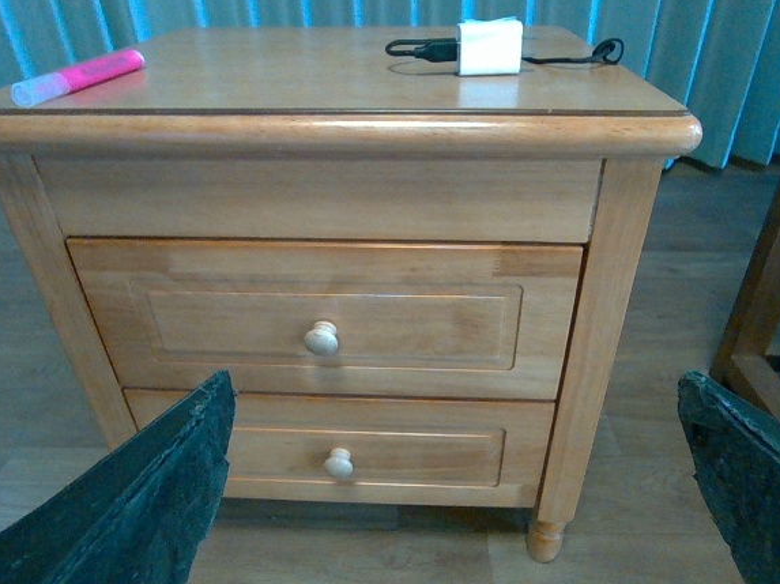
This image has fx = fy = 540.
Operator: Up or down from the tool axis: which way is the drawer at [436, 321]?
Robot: down
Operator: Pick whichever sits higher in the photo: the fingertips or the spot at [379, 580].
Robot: the fingertips
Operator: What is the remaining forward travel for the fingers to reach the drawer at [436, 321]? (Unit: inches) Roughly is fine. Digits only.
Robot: 10
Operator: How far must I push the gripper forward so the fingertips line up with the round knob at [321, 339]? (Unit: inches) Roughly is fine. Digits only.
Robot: 10
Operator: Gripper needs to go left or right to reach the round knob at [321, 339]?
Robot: left
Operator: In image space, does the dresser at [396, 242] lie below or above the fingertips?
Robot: above
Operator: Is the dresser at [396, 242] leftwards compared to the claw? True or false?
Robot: true
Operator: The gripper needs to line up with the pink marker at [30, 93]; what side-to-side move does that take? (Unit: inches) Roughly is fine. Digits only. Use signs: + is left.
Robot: 10
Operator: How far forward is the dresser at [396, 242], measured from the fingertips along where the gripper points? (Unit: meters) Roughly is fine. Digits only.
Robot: 0.26
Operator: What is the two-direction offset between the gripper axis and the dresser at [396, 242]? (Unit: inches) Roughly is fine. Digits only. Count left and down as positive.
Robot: [1, 4]
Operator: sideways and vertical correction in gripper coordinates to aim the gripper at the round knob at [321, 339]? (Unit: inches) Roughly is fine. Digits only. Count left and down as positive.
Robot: [3, 7]
